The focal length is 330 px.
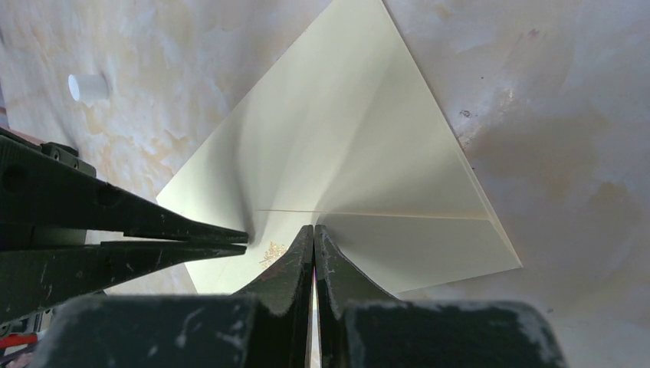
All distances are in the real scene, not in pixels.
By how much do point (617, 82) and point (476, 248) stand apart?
5.9 cm

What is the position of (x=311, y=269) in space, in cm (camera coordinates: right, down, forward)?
(-0.4, 2.5, 10.0)

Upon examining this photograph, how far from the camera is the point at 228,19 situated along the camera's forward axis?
15.8cm

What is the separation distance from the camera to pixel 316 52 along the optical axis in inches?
5.16

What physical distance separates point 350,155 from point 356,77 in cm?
3.0

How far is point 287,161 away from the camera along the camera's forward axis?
0.16 meters

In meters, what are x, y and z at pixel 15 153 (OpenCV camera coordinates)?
(-0.084, -0.009, 0.088)

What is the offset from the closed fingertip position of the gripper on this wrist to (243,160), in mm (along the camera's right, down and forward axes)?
(-40, -34, 27)

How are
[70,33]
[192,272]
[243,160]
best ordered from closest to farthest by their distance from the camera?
[243,160] < [192,272] < [70,33]

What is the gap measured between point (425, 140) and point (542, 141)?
34 millimetres

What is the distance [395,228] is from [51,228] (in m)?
0.12

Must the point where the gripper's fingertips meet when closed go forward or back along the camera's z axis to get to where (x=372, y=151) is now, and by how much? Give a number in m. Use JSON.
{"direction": "back", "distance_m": 0.023}

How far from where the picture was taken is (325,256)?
0.10 meters

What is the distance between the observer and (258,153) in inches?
6.59

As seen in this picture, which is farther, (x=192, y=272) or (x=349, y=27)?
(x=192, y=272)

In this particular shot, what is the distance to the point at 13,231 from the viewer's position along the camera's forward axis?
9.3 cm

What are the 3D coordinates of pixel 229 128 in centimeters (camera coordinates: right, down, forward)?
(-5.1, -3.1, 17.7)

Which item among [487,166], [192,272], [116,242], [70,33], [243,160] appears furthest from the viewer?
[70,33]

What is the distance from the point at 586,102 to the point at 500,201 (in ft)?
0.11

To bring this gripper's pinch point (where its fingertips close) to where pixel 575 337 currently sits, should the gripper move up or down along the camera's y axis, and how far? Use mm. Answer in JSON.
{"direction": "down", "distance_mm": 25}

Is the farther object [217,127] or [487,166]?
[217,127]

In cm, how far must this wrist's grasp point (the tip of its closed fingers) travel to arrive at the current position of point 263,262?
5.5

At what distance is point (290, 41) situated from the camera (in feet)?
0.45

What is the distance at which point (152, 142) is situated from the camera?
0.24 metres

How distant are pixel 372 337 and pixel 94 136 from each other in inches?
14.12

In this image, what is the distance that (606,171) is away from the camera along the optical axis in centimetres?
8.5
